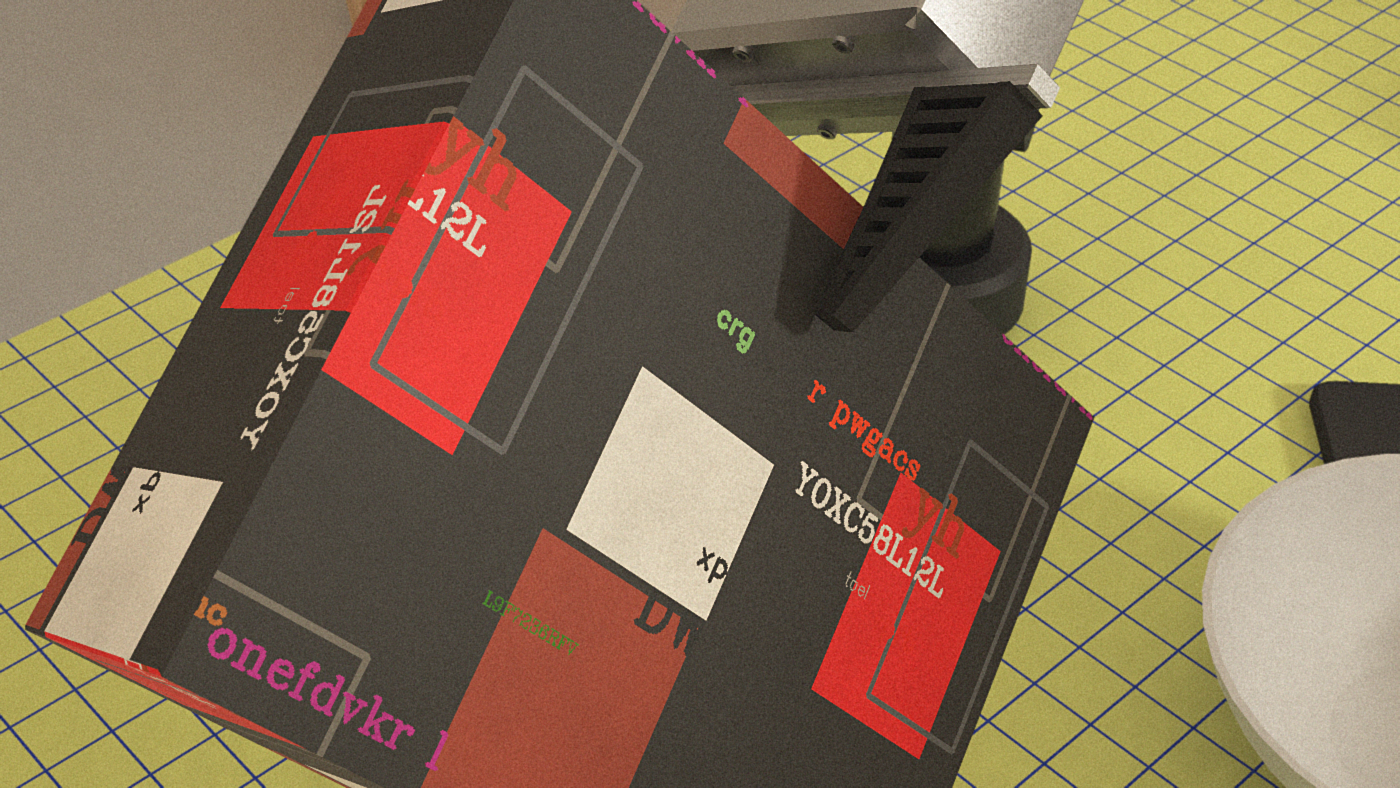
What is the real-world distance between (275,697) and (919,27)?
0.193m

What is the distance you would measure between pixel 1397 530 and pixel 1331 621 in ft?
0.133

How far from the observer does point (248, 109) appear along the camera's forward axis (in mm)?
2134

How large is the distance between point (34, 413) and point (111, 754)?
182mm

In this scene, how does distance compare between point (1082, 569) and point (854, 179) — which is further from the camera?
point (854, 179)

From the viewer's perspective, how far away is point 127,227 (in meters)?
1.969

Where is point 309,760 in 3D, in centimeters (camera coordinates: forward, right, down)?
(37.5, -7.5, 7.1)

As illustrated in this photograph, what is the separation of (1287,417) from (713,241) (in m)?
0.444

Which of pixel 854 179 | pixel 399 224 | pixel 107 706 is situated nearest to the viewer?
pixel 399 224

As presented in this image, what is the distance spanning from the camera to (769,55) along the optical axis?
0.456 m

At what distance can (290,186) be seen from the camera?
1.275 feet

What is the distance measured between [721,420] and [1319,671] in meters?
0.349

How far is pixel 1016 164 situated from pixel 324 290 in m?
0.601

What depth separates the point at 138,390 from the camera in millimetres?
783

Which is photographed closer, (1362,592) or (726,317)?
(726,317)

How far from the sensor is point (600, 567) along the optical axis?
0.385m

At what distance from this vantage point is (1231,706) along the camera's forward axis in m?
0.604

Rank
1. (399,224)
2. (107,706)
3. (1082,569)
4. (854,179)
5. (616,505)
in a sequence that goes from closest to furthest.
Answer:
(399,224), (616,505), (107,706), (1082,569), (854,179)

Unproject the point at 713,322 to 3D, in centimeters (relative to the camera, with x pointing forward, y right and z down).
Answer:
(40.1, 0.3, -1.5)

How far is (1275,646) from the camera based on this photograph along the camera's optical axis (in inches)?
26.14

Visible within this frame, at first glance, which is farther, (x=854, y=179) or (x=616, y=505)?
(x=854, y=179)

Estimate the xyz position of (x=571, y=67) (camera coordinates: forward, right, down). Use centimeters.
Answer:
(37.5, -2.5, -6.3)

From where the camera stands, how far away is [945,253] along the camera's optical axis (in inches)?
30.98
